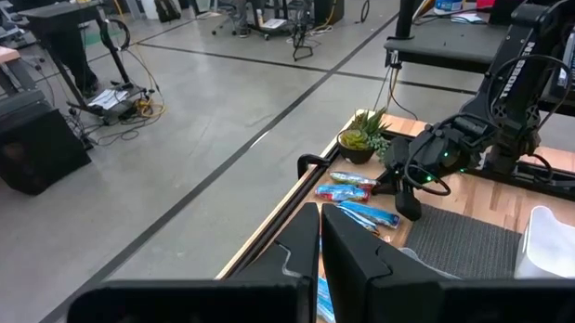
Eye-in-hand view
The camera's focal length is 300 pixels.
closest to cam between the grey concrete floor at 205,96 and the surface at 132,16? The grey concrete floor at 205,96
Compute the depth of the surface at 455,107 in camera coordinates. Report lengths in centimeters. Approximately 246.4 centimeters
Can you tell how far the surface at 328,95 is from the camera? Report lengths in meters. Approximately 2.829 meters
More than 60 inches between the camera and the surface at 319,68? Yes
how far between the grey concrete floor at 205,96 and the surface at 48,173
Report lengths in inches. Approximately 59.1 inches
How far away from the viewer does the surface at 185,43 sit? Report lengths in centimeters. Approximately 456.8 centimeters
